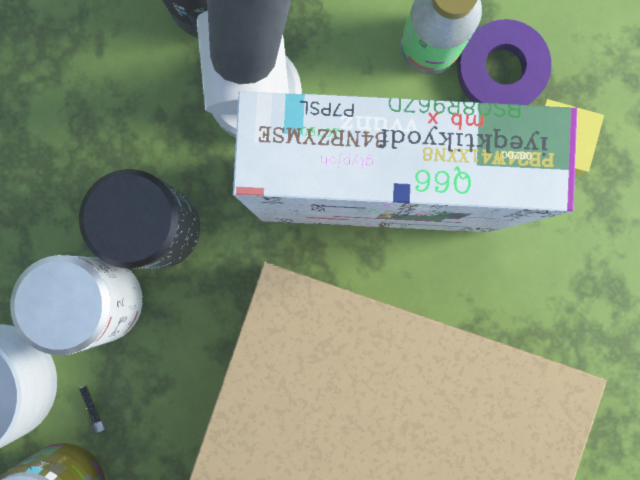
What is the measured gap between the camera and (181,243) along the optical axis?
663mm

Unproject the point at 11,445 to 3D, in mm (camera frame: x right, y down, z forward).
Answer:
(-241, 161, 736)

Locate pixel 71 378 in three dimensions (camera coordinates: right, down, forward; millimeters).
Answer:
(-195, 108, 738)

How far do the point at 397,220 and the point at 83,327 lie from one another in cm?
22.1

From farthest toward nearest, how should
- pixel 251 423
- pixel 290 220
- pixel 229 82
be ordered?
pixel 290 220 → pixel 251 423 → pixel 229 82

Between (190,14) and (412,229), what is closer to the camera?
(190,14)

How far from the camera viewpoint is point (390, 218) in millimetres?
626

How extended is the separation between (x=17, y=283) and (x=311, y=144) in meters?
0.25

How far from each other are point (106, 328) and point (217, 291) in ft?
0.42

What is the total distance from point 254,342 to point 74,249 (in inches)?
7.30

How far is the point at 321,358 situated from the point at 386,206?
16.7 cm

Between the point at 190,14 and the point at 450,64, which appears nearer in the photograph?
the point at 190,14

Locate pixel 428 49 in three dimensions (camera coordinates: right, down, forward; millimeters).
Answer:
(77, -136, 672)

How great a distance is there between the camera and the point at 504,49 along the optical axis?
0.75 m

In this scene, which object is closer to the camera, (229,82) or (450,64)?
(229,82)

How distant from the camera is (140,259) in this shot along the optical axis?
0.62 meters

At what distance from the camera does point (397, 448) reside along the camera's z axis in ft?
2.12

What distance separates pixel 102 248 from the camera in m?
0.62

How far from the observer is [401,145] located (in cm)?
49.1

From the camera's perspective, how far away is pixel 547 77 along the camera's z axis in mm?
727

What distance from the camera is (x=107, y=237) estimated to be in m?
0.62

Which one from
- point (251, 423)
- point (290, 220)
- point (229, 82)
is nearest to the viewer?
point (229, 82)

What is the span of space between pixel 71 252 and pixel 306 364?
8.72 inches
